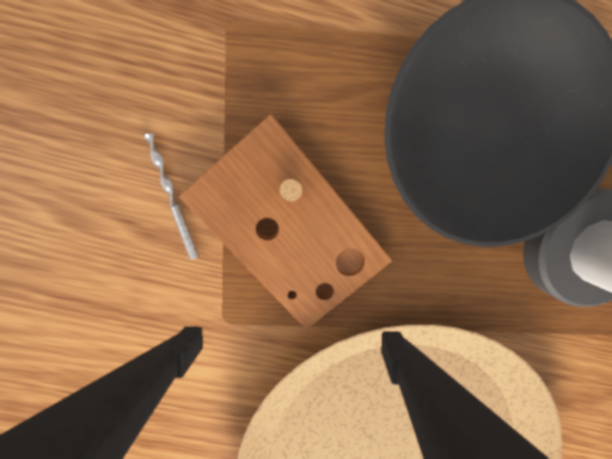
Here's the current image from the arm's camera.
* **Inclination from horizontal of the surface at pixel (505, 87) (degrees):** 0
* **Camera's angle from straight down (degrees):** 14
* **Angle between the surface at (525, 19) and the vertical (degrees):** 37
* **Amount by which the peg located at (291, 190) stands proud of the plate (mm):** 7
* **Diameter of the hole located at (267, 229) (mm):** 16
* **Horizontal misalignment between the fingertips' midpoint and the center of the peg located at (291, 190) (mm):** 38
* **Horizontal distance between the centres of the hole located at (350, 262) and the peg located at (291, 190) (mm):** 68
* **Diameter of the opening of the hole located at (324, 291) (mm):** 14
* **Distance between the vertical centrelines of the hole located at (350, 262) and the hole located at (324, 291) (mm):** 28
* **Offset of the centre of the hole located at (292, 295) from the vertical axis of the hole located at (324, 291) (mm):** 24
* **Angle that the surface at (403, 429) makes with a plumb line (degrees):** 90
